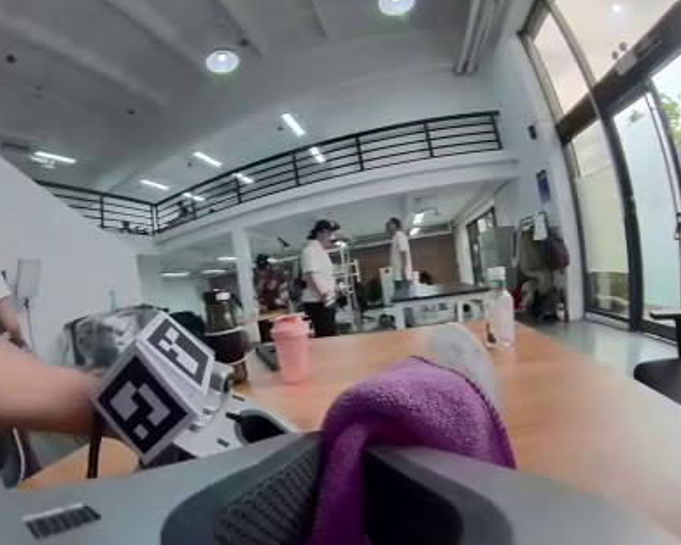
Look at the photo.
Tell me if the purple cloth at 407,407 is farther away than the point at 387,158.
No.
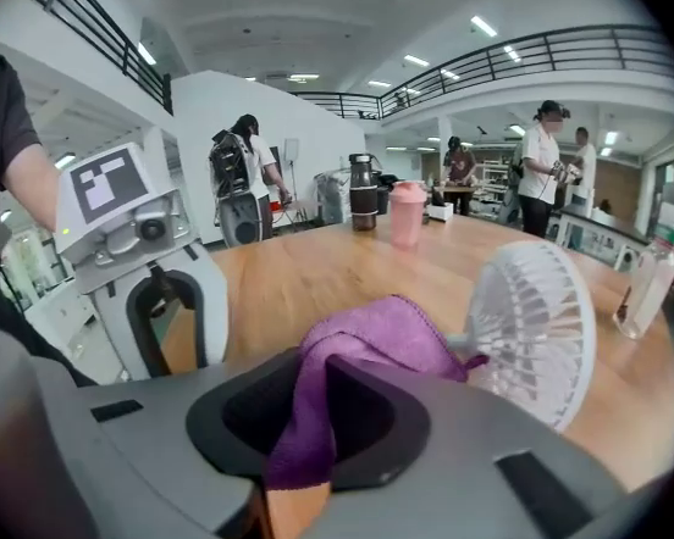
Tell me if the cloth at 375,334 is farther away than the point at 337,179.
No.
